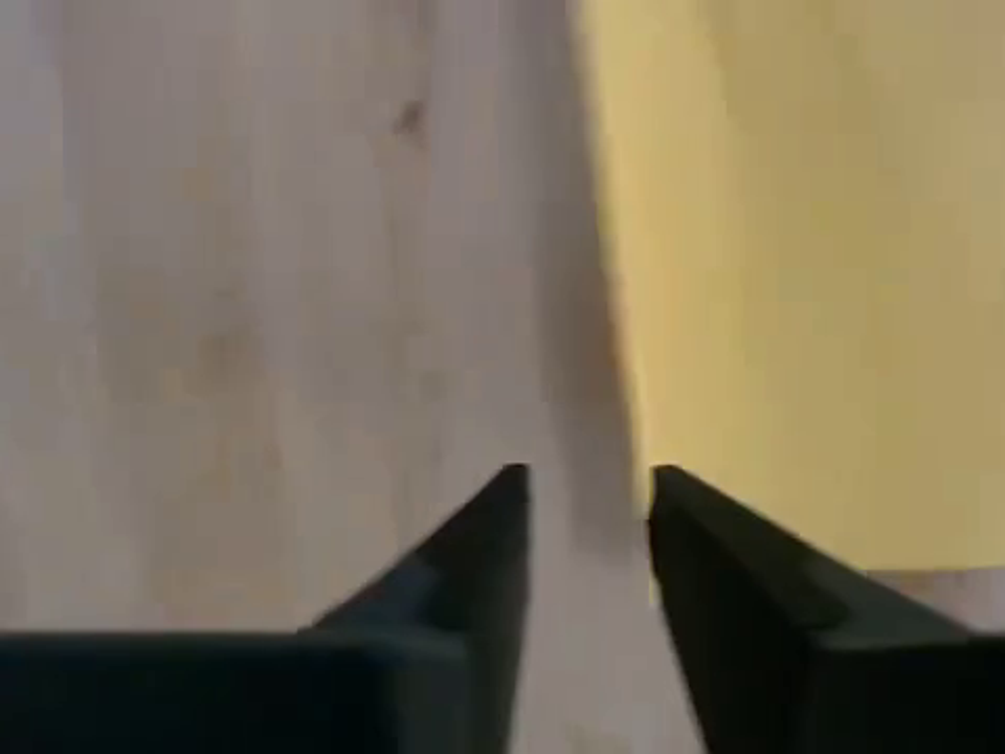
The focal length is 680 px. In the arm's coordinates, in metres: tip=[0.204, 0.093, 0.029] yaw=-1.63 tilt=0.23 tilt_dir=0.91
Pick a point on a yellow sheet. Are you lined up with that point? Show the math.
Yellow sheet: pixel (901, 170)
Going straight down, the gripper lands at: (619, 419)
Gap right in the picture ≈ 0.053 m
Gap up in the picture ≈ 0.052 m
Picture right, in the arm's axes = (cos(yaw), sin(yaw)) = (cos(-1.63), sin(-1.63)) = (-0.059, -0.998)
Picture up, in the arm's axes = (-sin(yaw), cos(yaw)) = (0.998, -0.059)
Move = gap right × picture right + gap up × picture up = 0.053 × (-0.059, -0.998) + 0.052 × (0.998, -0.059) = (0.049, -0.056) m
New position = tip + move = (0.204, 0.093) + (0.049, -0.056) = (0.253, 0.037) m
Length of the move = √(0.049² + (-0.056)²) = 0.074 m
Lined up (within 0.02 m)? 0.074 ≥ 0.02, so no
